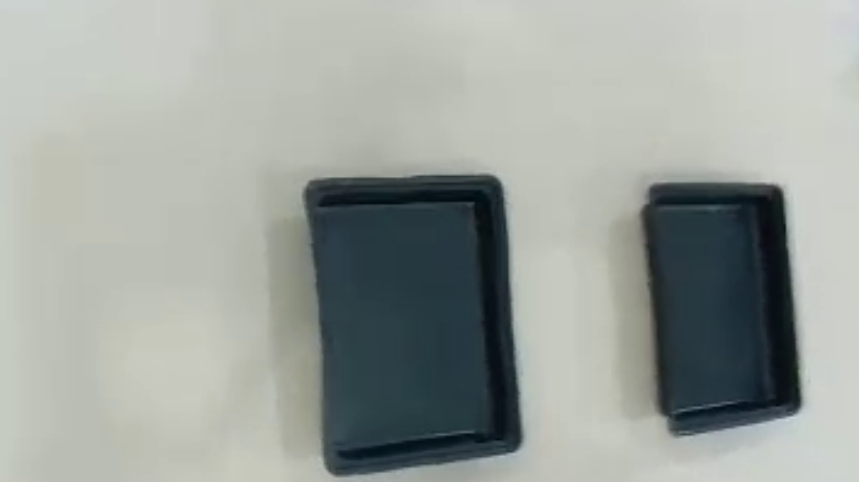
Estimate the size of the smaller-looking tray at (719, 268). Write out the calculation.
Real size ≈ 18.9 cm
Edge pixels: (712, 187), (732, 427)
Size in the image = √((732 − 712)² + (427 − 187)²) = 241 px
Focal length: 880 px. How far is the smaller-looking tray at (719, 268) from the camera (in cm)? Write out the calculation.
Depth = focal length × real size ÷ size in the image = 880 × 18.9 ÷ 241 = 69.0 cm
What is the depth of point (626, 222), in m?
0.65
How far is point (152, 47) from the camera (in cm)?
53.5
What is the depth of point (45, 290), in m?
0.52
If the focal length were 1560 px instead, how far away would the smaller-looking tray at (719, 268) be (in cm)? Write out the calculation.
Depth = focal length × real size ÷ size in the image = 1560 × 18.9 ÷ 241 = 122.3 cm
